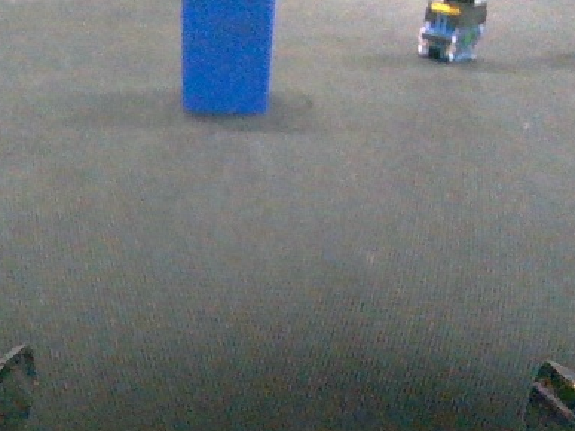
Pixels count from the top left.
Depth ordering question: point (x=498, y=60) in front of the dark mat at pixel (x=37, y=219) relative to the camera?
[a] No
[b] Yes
[a]

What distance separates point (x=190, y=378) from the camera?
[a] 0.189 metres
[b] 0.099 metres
[a]

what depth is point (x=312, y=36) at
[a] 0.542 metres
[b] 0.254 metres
[a]

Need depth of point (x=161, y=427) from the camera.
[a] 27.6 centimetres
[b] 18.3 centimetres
[b]

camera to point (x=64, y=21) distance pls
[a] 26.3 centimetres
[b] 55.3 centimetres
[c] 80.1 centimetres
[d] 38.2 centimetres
[b]

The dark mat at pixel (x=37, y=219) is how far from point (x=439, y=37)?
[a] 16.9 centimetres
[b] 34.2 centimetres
[b]

